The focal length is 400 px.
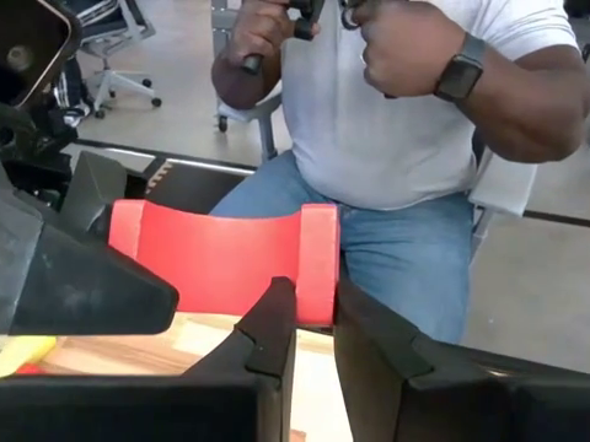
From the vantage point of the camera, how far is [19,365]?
1.074 feet

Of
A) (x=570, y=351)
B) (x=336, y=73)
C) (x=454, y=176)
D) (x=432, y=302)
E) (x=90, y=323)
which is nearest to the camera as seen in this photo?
(x=90, y=323)

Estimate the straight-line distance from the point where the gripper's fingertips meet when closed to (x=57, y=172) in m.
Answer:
0.129

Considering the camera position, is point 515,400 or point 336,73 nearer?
point 515,400

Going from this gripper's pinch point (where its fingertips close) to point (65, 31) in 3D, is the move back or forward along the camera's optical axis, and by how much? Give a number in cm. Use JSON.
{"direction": "forward", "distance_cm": 4.5}

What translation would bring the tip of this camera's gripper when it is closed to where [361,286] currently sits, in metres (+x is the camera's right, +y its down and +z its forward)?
(0.130, 0.114, 0.709)

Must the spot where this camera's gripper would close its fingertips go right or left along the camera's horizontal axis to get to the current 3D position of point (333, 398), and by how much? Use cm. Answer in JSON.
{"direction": "right", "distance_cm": 2.9}

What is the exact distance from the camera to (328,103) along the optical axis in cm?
69.6

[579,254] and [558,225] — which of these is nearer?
[579,254]

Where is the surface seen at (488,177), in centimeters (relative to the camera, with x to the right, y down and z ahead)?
(39.8, -9.0, 83.8)

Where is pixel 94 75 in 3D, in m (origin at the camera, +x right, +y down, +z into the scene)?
(-1.417, -1.026, 2.726)

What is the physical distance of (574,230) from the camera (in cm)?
192.3

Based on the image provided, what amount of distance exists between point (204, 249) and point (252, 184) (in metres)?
0.836

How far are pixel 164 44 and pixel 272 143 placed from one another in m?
3.133

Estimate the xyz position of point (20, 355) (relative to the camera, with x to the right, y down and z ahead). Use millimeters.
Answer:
(-242, 119, 335)

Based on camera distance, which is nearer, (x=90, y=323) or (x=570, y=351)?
(x=90, y=323)

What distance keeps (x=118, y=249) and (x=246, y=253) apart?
38 mm

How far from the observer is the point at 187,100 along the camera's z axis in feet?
9.218

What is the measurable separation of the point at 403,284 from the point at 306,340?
41.4 cm

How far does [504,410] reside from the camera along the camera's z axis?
0.038 m

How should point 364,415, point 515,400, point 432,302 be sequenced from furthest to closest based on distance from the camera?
point 432,302, point 364,415, point 515,400

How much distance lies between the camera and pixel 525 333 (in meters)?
1.437

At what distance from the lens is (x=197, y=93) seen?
114.80 inches

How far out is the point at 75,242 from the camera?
0.096 metres

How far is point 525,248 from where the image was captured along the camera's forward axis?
1792mm

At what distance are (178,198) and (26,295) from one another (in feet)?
6.191

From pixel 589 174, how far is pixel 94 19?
3.240 meters
